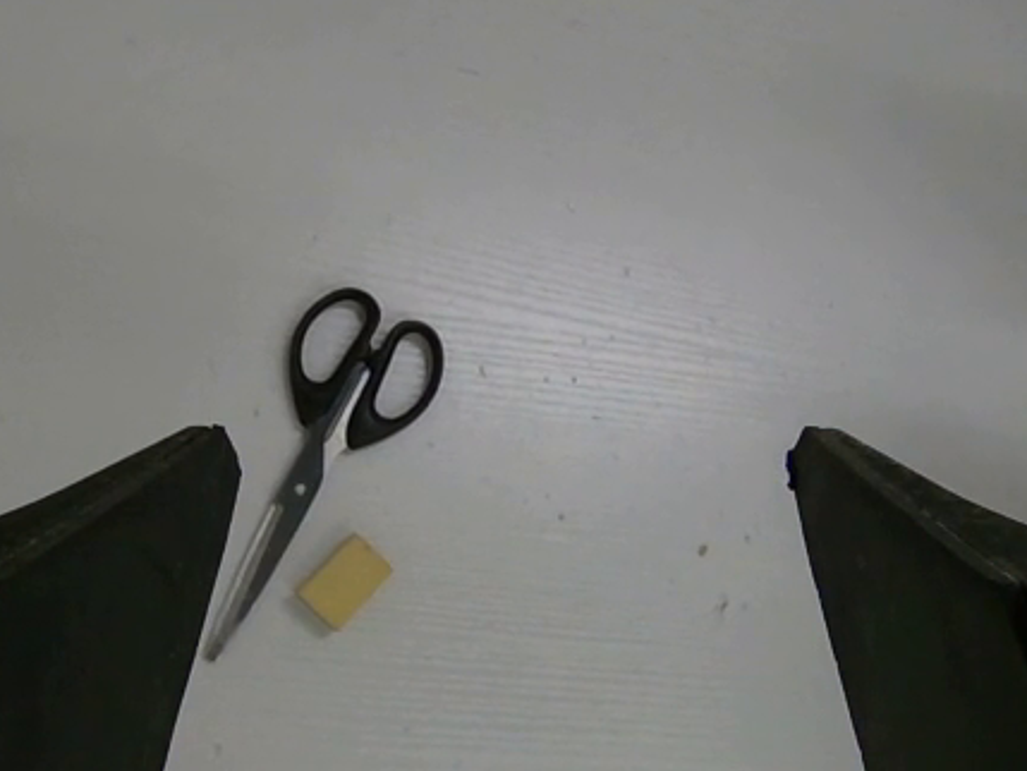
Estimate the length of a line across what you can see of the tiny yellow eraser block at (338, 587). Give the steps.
True size ≈ 3.3 cm
Opposite edges: (315, 611), (376, 550)
Apparent size = √((376 − 315)² + (611 − 550)²) = 86 px
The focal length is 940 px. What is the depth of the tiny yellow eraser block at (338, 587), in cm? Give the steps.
Depth = focal length × true size ÷ apparent size = 940 × 3.3 ÷ 86 = 36.1 cm
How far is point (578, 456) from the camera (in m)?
0.424
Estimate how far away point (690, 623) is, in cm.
42.3
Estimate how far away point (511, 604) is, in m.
0.398
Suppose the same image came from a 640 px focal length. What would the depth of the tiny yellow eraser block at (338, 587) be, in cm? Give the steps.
Depth = focal length × true size ÷ apparent size = 640 × 3.3 ÷ 86 = 24.6 cm
